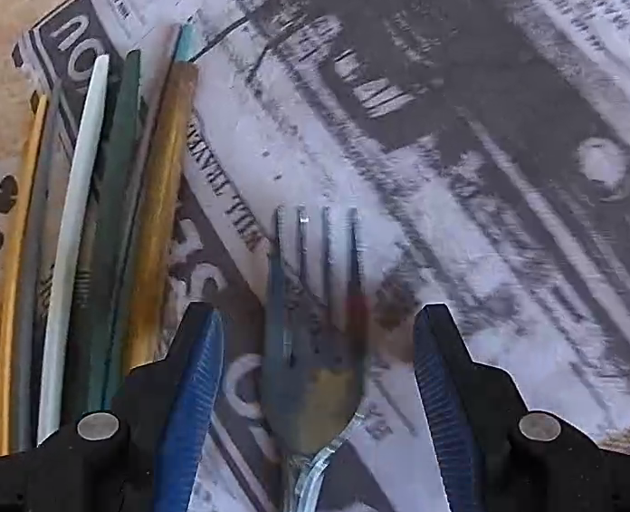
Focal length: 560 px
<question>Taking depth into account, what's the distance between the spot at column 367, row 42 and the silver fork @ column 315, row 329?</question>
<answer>0.081 m</answer>
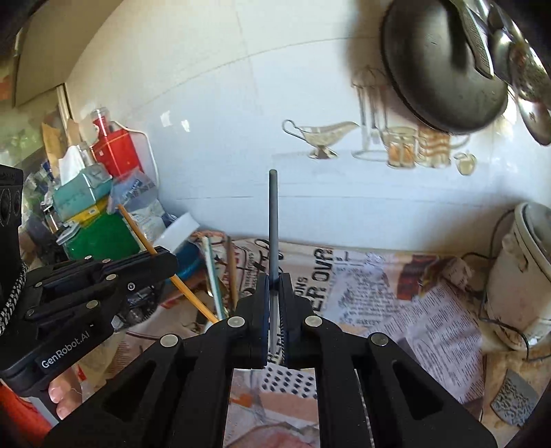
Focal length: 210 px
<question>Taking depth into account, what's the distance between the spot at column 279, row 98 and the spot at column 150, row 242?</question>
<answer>0.418 m</answer>
